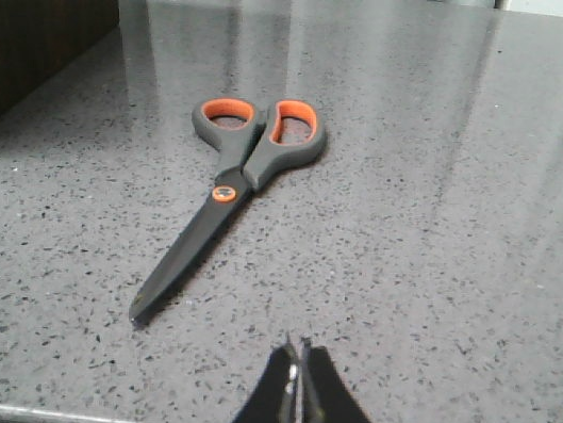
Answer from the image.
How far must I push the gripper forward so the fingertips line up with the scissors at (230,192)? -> 13.5 cm
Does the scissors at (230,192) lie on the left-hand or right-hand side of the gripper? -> left
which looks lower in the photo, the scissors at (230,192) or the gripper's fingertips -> the gripper's fingertips
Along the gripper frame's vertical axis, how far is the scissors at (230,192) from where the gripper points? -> up by 0.9 cm
